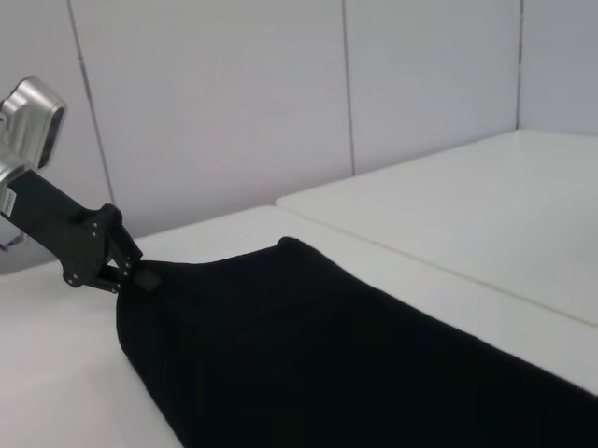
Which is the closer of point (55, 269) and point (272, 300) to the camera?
point (272, 300)

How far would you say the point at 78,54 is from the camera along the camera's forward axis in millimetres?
734

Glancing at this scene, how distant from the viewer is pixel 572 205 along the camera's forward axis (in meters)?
0.709

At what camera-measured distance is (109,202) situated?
80.1 cm

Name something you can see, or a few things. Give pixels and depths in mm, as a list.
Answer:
- shirt (327,365): 424 mm

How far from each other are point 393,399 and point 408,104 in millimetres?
738

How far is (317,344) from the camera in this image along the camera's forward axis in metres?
0.453

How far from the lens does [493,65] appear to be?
3.614 feet

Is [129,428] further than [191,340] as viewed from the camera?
No

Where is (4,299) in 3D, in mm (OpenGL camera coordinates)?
(-325, -80, -618)

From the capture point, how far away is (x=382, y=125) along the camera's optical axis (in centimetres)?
100.7

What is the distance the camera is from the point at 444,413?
362 millimetres

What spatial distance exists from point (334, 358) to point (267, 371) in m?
0.051

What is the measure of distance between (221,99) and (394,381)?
0.568m

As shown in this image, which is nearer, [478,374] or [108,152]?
[478,374]

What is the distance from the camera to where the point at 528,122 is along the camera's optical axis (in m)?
1.153

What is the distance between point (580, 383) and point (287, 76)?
0.648 metres

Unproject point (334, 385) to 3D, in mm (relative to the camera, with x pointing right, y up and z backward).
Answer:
(21, -113, -401)
